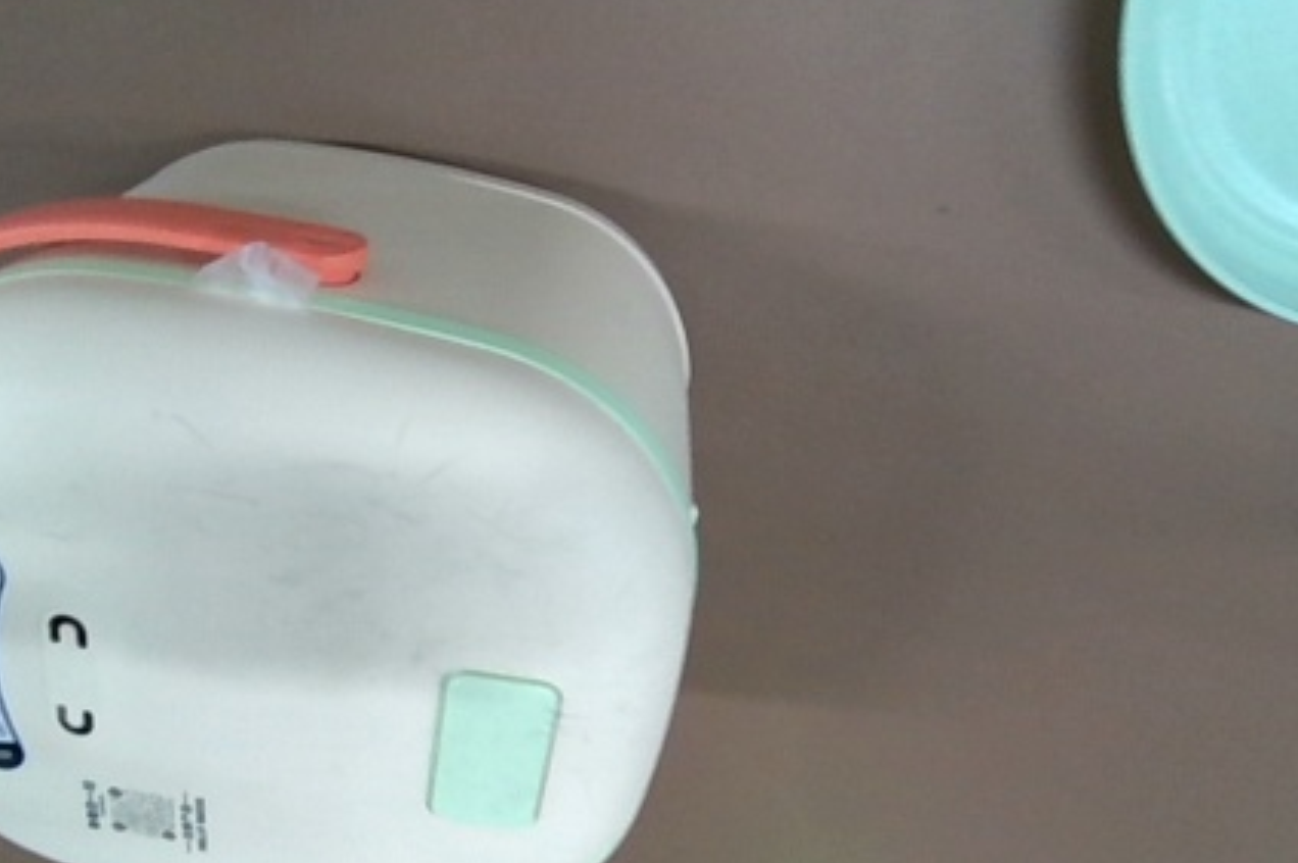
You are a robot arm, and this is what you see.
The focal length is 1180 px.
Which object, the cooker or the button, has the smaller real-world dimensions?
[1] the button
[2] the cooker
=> 1
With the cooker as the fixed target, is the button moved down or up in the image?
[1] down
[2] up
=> 2
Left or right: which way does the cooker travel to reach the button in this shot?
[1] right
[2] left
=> 1
